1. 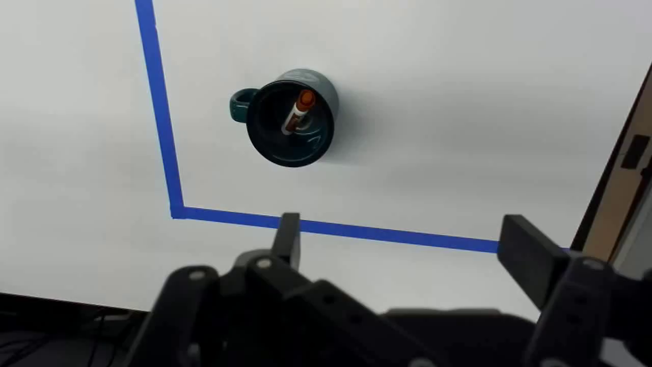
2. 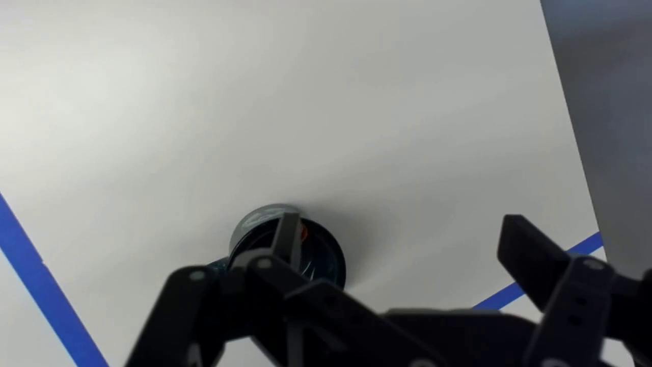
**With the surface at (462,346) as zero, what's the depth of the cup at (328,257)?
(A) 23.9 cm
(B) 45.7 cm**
A

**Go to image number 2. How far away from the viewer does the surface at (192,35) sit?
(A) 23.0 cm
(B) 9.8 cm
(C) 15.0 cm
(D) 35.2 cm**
D

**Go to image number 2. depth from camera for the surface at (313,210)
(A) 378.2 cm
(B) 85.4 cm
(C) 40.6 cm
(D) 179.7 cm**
C

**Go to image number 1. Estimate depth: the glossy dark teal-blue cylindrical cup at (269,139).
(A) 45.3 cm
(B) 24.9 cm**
A

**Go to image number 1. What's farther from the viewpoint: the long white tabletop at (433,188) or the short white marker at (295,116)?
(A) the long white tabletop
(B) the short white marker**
A

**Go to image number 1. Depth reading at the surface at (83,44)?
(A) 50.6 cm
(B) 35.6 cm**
A

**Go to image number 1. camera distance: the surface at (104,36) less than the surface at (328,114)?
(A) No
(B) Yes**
A

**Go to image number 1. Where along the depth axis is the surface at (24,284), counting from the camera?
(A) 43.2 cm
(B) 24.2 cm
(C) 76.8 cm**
C

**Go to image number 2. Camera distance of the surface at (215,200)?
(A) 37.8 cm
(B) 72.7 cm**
A

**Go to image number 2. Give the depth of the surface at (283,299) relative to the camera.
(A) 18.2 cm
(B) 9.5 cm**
B

